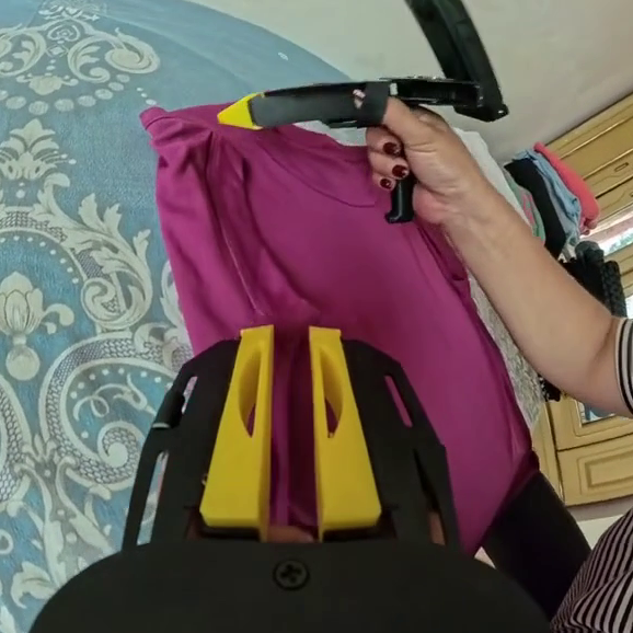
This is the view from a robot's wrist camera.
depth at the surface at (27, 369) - 15.3 cm
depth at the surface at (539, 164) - 130.4 cm
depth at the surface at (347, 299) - 39.9 cm
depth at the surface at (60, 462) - 14.5 cm
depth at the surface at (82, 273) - 20.5 cm
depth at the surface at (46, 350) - 16.7 cm
